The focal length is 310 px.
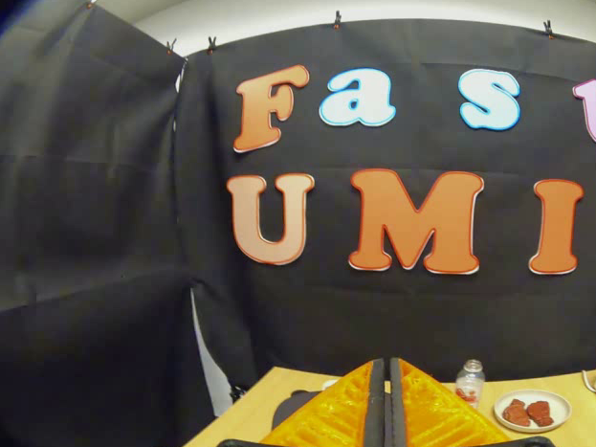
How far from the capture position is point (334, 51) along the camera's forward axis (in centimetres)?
86.5

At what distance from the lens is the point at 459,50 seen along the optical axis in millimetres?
713

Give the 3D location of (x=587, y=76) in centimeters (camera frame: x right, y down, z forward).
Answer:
(88.1, -59.3, 54.0)

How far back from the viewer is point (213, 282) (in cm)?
109.8

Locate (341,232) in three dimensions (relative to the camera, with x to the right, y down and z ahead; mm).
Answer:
(120, 27, 851)

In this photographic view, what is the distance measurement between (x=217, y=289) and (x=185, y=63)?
3.465 feet

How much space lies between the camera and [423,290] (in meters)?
0.763

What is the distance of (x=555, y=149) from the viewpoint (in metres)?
0.613

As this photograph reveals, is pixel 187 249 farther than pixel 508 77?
Yes

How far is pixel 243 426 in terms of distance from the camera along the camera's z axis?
23.25 inches

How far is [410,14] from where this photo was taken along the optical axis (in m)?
0.774

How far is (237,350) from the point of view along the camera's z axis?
1.114 m

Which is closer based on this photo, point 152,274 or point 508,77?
point 508,77

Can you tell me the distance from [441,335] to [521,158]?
626 mm

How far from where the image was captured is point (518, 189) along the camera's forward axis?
26.03 inches

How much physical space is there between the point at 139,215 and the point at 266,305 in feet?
1.809

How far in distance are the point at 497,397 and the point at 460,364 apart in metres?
0.180

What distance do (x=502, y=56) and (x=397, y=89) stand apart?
38.0cm

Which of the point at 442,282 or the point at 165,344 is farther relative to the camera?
the point at 165,344

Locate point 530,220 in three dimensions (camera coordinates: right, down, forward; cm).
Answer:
(61.8, -1.6, 64.8)

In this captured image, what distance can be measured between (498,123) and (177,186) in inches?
43.38
